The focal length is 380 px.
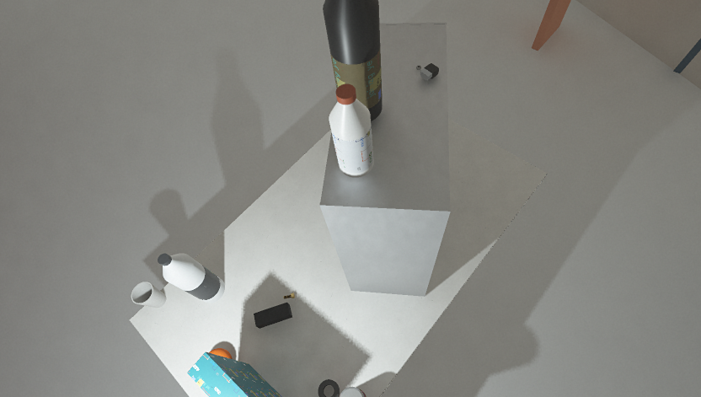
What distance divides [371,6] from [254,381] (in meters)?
0.92

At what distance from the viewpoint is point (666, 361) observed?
65.43 inches

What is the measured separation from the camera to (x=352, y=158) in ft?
2.17

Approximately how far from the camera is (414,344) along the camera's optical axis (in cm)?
113.1

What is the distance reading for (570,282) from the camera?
6.088 feet

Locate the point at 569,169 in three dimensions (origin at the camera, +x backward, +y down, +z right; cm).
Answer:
(-214.5, -16.1, 122.9)

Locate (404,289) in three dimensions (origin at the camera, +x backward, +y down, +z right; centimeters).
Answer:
(-114.6, 27.4, 16.1)

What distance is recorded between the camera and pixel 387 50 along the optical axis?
0.87 m

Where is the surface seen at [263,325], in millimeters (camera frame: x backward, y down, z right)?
(-1182, 395, -271)

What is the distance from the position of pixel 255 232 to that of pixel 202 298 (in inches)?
11.11

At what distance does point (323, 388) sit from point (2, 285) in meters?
2.17

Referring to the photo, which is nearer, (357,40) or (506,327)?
(357,40)

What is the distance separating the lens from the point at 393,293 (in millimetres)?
1203

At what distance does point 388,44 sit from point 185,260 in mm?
779

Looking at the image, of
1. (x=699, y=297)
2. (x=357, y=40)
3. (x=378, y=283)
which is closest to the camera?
(x=357, y=40)

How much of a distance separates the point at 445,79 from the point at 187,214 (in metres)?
1.88

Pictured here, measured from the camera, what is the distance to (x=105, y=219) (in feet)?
7.50

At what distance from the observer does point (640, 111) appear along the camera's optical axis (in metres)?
2.28

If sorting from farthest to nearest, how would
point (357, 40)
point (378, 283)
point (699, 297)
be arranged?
point (699, 297) > point (378, 283) > point (357, 40)

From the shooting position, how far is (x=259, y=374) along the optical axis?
44.22 inches

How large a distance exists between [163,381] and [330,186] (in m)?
1.67

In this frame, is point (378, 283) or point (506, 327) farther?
point (506, 327)
